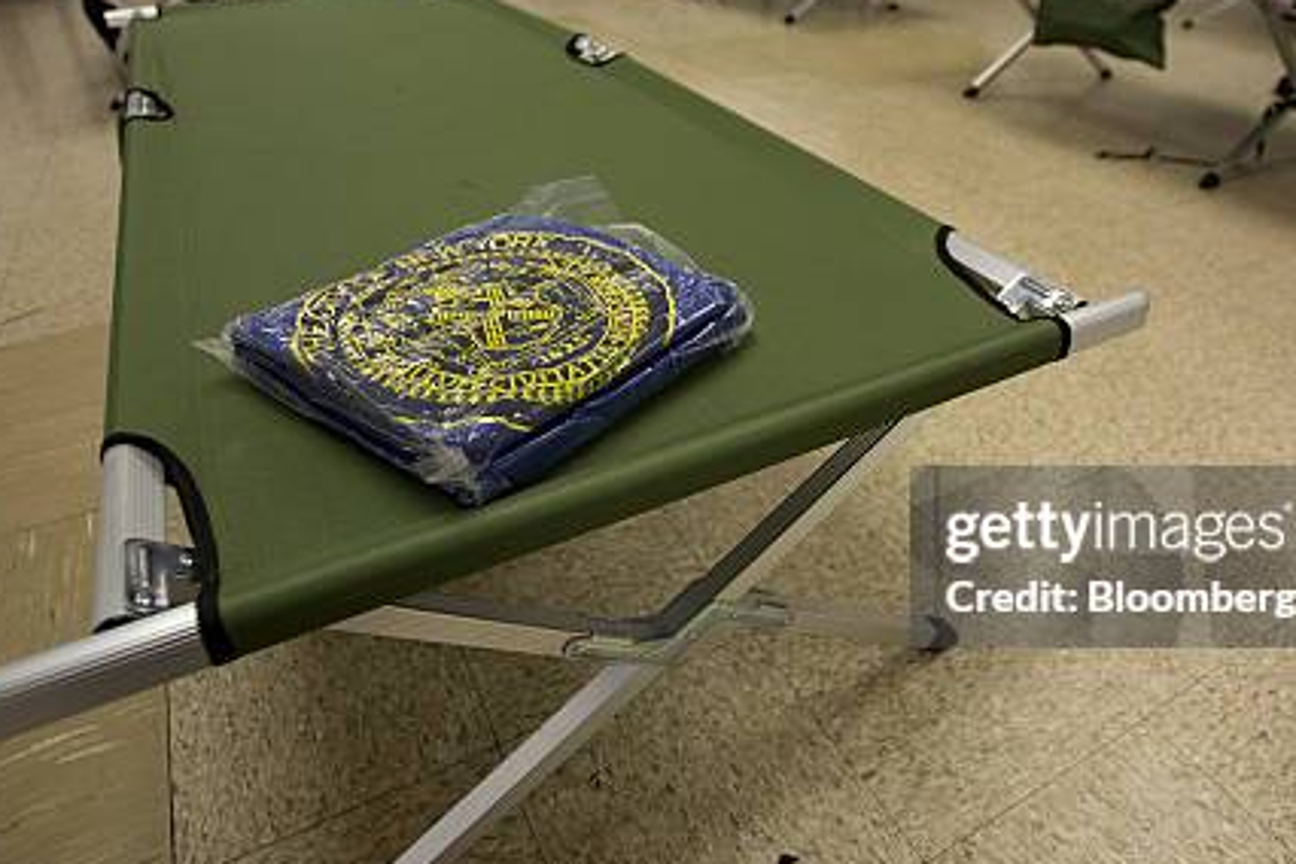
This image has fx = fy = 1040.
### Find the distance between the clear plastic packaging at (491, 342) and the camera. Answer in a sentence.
It's about 68.3 centimeters away.

